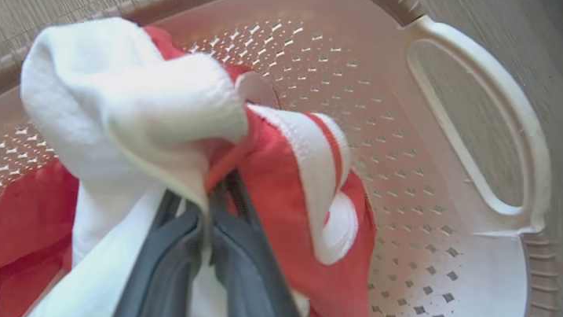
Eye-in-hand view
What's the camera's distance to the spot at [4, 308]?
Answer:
~8.3 inches
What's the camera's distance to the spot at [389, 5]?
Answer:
~7.3 inches
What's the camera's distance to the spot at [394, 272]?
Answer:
~11.1 inches
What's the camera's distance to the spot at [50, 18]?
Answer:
~10.8 inches
